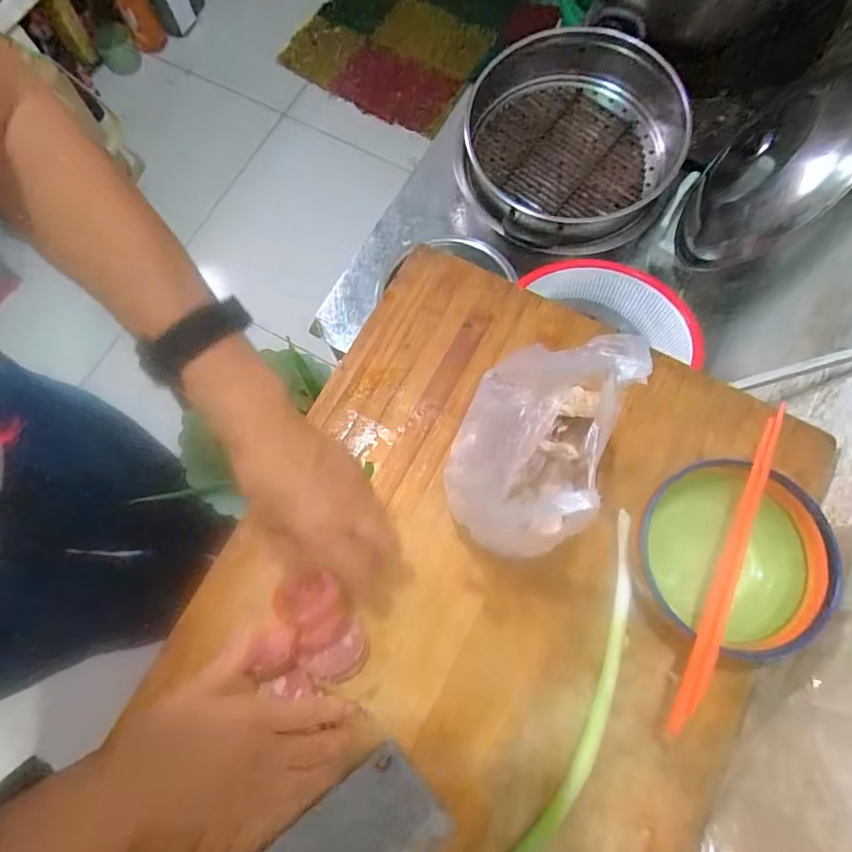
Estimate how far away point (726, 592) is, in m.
0.359
